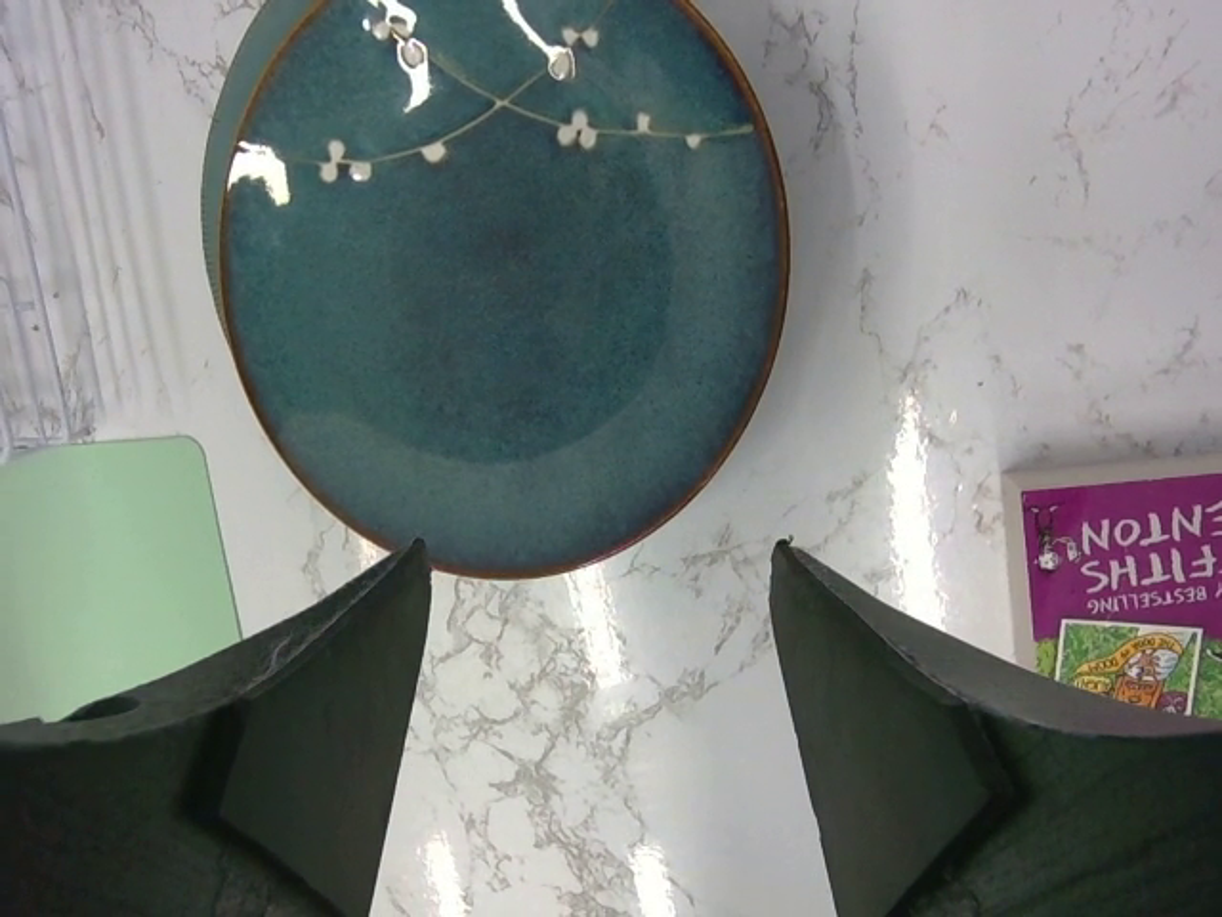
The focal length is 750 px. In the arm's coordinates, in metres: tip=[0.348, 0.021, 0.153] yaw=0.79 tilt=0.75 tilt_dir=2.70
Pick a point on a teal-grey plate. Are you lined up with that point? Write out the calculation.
Teal-grey plate: pixel (499, 237)
Going straight down, the gripper lands at: (690, 477)
Offset right in the image ≈ -0.075 m
Offset up in the image ≈ 0.081 m
Image right, in the arm's axes = (cos(yaw), sin(yaw)) = (cos(0.79), sin(0.79)) = (0.704, 0.710)
Image up, in the arm's axes = (-sin(yaw), cos(yaw)) = (-0.710, 0.704)
Move = offset right * image right + offset up * image up = -0.075 * (0.704, 0.710) + 0.081 * (-0.710, 0.704) = (-0.110, 0.004) m
Goal = tip + move = (0.348, 0.021) + (-0.110, 0.004) = (0.238, 0.025) m
Length of the move = sqrt((-0.110)^2 + 0.004^2) = 0.110 m
Lined up (within 0.02 m)? 0.110 >= 0.02, so no
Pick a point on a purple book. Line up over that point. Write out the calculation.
Purple book: pixel (1114, 543)
Going straight down, the gripper lands at: (690, 477)
Offset right in the image ≈ 0.127 m
Offset up in the image ≈ -0.018 m
Image right, in the arm's axes = (cos(yaw), sin(yaw)) = (cos(0.79), sin(0.79)) = (0.704, 0.710)
Image up, in the arm's axes = (-sin(yaw), cos(yaw)) = (-0.710, 0.704)
Move = offset right * image right + offset up * image up = 0.127 * (0.704, 0.710) + (-0.018) * (-0.710, 0.704) = (0.102, 0.077) m
Goal = tip + move = (0.348, 0.021) + (0.102, 0.077) = (0.450, 0.098) m
Length of the move = sqrt(0.102^2 + 0.077^2) = 0.128 m
Already lined up (within 0.02 m)? 0.128 >= 0.02, so no
